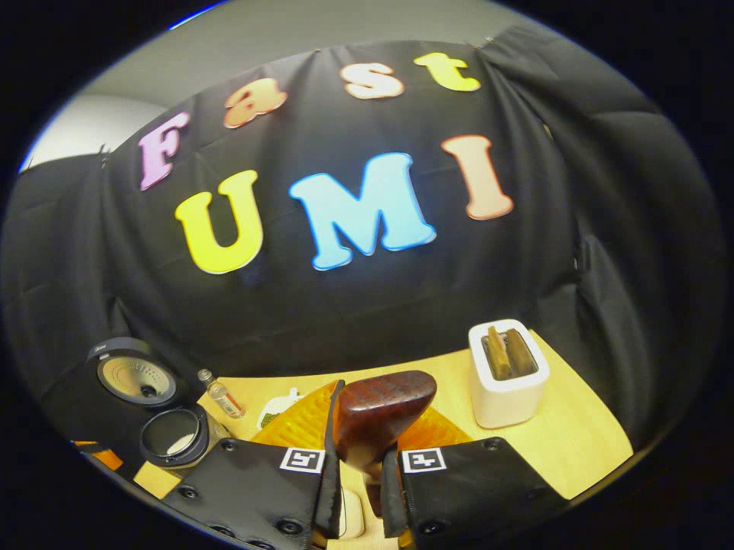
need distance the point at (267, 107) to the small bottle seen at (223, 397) 39.2 inches
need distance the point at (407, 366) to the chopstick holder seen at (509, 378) 14.8 inches
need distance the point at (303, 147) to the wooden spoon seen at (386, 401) 28.9 inches
